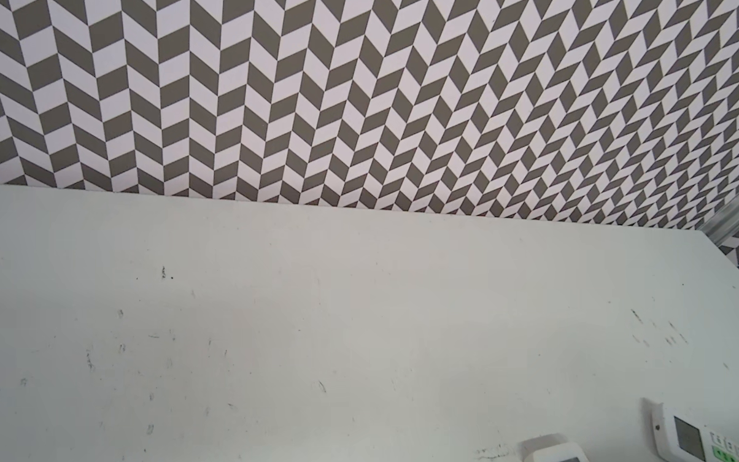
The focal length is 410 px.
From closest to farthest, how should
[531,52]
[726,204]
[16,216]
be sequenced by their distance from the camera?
[16,216] < [531,52] < [726,204]

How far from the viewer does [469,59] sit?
45.9 centimetres

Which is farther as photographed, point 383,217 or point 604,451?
point 383,217

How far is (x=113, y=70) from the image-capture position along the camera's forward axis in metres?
0.355

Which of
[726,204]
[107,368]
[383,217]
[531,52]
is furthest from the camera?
[726,204]

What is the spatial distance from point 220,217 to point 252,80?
140mm

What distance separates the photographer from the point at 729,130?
0.650 metres

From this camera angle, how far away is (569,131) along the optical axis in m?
0.570

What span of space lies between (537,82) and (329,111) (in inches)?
9.56

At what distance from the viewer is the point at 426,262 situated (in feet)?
1.643

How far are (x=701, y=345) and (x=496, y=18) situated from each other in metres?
0.469

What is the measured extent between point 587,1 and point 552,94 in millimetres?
95

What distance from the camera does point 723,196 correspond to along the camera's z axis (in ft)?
2.520

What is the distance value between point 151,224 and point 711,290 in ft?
2.554

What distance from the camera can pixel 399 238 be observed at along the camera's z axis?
51.7 cm

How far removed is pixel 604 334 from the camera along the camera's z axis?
1.705 feet

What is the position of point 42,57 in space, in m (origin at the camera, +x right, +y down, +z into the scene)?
(-0.280, -0.138, 0.331)

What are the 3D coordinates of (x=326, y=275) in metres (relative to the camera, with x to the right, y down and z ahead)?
(-0.047, 0.046, 0.433)

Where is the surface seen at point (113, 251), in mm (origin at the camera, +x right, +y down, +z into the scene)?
(-241, 19, 363)

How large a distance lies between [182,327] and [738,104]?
2.451ft

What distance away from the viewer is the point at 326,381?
1.146 ft

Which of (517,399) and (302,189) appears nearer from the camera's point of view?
(517,399)
